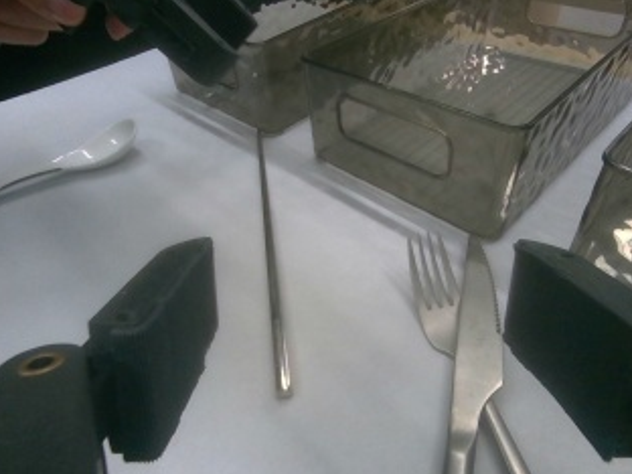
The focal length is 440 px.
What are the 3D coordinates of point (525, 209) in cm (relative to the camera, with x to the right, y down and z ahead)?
(12.9, -1.7, 26.9)

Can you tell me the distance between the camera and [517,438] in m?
0.179

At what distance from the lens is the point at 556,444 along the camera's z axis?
17.5cm

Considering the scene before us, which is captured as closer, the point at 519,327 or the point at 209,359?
the point at 519,327

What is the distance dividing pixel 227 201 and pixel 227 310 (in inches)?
3.75

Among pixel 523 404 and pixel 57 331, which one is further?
pixel 57 331

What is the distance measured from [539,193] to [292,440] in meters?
0.207

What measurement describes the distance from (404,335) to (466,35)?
328 millimetres

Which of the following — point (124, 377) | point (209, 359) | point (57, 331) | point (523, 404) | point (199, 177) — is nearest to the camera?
point (124, 377)

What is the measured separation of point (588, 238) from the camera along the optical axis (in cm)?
20.3

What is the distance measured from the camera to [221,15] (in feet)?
0.835

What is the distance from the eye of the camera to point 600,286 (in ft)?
0.259

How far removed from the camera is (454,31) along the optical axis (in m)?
0.398

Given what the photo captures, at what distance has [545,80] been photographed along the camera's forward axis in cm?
38.9

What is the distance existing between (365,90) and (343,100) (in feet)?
0.073

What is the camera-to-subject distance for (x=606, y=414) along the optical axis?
7.4 centimetres

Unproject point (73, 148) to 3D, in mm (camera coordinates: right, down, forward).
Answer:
(-209, -76, 381)
